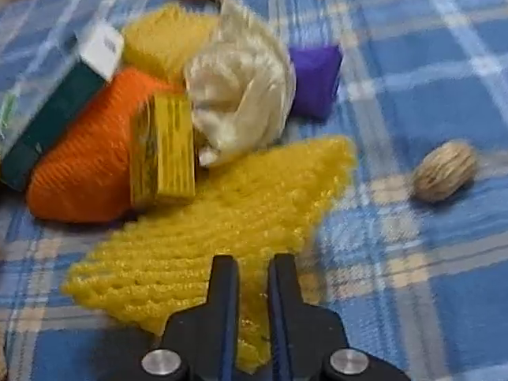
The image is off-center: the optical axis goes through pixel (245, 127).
Give me the signed offset of the nut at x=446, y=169 from the camera along each of the axes x right, y down, z forward, in metres.
(0.073, 0.009, 0.169)

